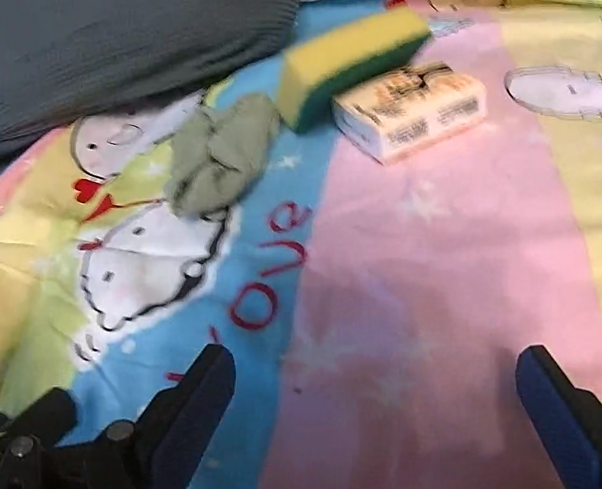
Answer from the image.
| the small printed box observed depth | 182 millimeters |
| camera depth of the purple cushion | not in the image |
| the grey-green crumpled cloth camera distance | 207 millimeters |
